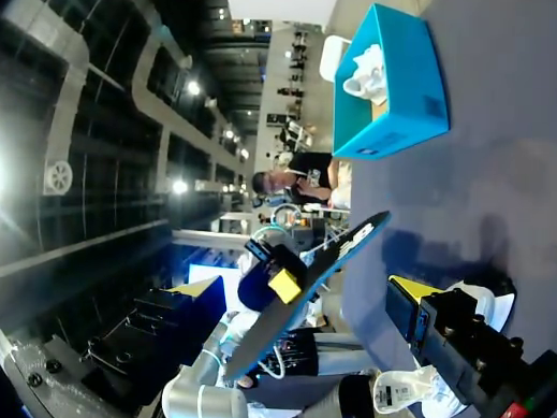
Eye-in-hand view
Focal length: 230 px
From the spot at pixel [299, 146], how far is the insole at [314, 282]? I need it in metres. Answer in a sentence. The spot at pixel [299, 146] and the insole at [314, 282] sit about 6.37 meters from each other.
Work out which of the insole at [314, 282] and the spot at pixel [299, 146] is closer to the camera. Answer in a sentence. Between the spot at pixel [299, 146] and the insole at [314, 282], the nearer to the camera turns out to be the insole at [314, 282].
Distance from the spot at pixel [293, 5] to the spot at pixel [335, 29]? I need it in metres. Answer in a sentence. The estimated distance from the spot at pixel [293, 5] to the spot at pixel [335, 29] is 1.39 meters.
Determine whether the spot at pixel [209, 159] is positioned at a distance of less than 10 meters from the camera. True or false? True
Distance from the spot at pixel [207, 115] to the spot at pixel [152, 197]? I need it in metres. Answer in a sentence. The estimated distance from the spot at pixel [207, 115] to the spot at pixel [152, 197] is 3.43 meters.
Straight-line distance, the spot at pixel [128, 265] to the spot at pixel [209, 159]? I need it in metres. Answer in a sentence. The estimated distance from the spot at pixel [209, 159] to the spot at pixel [128, 265] is 4.39 meters.
